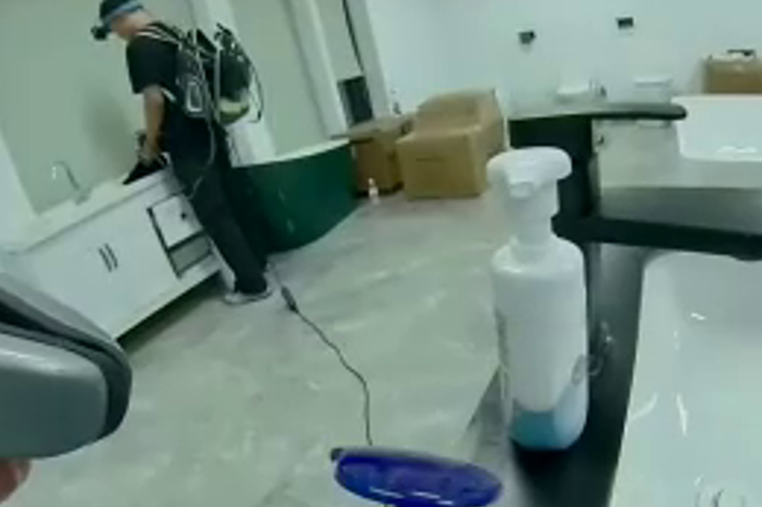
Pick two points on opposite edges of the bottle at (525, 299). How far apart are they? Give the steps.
Real span ≈ 4.5 cm
Opposite edges: (493, 302), (584, 296)
Span in the image = √((584 − 493)² + (302 − 296)²) = 91 px
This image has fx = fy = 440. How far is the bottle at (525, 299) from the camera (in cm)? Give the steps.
Depth = focal length × real span ÷ span in the image = 440 × 4.5 ÷ 91 = 21.8 cm
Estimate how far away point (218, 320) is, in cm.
228.2
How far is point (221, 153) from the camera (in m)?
2.212
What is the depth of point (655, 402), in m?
0.377
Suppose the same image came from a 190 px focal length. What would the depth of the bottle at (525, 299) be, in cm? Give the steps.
Depth = focal length × real span ÷ span in the image = 190 × 4.5 ÷ 91 = 9.4 cm
